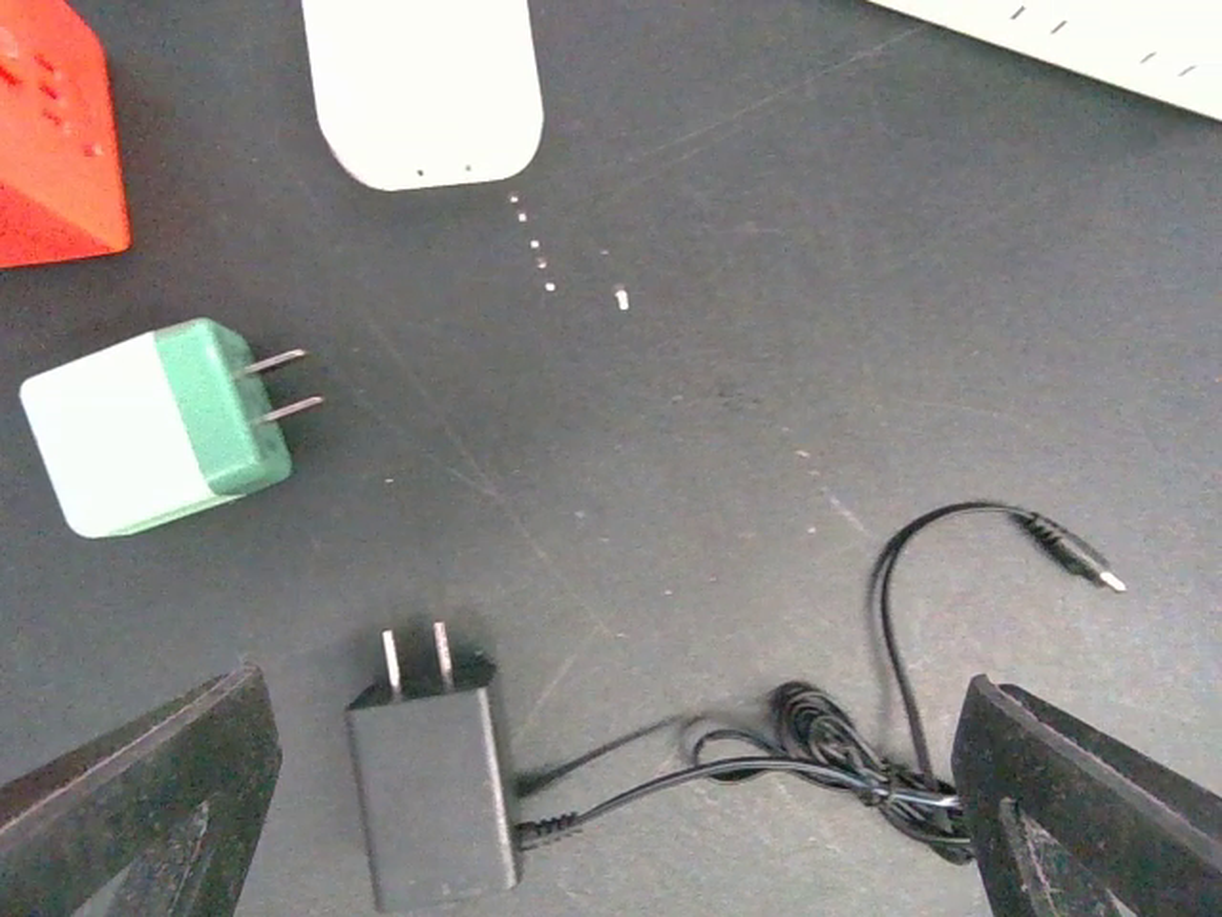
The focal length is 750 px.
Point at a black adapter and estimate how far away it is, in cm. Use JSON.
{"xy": [440, 801], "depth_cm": 17.3}
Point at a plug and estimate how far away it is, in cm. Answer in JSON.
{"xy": [155, 428], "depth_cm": 17.0}
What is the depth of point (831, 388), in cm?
21.8
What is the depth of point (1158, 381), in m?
0.23
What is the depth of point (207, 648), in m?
0.20
